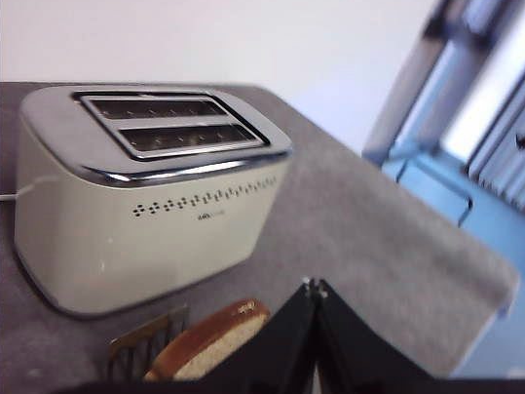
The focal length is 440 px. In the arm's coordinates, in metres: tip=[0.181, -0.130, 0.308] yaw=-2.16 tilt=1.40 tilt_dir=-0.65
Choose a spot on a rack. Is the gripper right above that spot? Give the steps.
Rack: pixel (143, 336)
Where the gripper would land: below the image
Offset right in the image ≈ -0.077 m
Offset up in the image ≈ 0.212 m
Image right, in the arm's axes = (cos(yaw), sin(yaw)) = (cos(-2.16), sin(-2.16)) = (-0.556, -0.831)
Image up, in the arm's axes = (-sin(yaw), cos(yaw)) = (0.831, -0.556)
Move = offset right × image right + offset up × image up = -0.077 × (-0.556, -0.831) + 0.212 × (0.831, -0.556) = (0.219, -0.054) m
Goal = tip + move = (0.181, -0.130) + (0.219, -0.054) = (0.400, -0.184) m
Distance to move = √(0.219² + (-0.054)²) = 0.226 m
Lined up (within 0.02 m)? 0.226 ≥ 0.02, so no
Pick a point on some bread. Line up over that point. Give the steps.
Bread: pixel (212, 336)
Where the gripper would land: below the image
Offset right in the image ≈ -0.019 m
Offset up in the image ≈ 0.126 m
Image right, in the arm's axes = (cos(yaw), sin(yaw)) = (cos(-2.16), sin(-2.16)) = (-0.556, -0.831)
Image up, in the arm's axes = (-sin(yaw), cos(yaw)) = (0.831, -0.556)
Move = offset right × image right + offset up × image up = -0.019 × (-0.556, -0.831) + 0.126 × (0.831, -0.556) = (0.115, -0.054) m
Goal = tip + move = (0.181, -0.130) + (0.115, -0.054) = (0.296, -0.184) m
Distance to move = √(0.115² + (-0.054)²) = 0.127 m
Lined up to begin with (within 0.02 m)? 0.127 ≥ 0.02, so no
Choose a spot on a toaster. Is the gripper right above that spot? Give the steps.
Toaster: pixel (143, 205)
Where the gripper would land: below the image
Offset right in the image ≈ -0.101 m
Offset up in the image ≈ 0.223 m
Image right, in the arm's axes = (cos(yaw), sin(yaw)) = (cos(-2.16), sin(-2.16)) = (-0.556, -0.831)
Image up, in the arm's axes = (-sin(yaw), cos(yaw)) = (0.831, -0.556)
Move = offset right × image right + offset up × image up = -0.101 × (-0.556, -0.831) + 0.223 × (0.831, -0.556) = (0.241, -0.040) m
Goal = tip + move = (0.181, -0.130) + (0.241, -0.040) = (0.422, -0.170) m
Distance to move = √(0.241² + (-0.040)²) = 0.244 m
Lined up (within 0.02 m)? 0.244 ≥ 0.02, so no
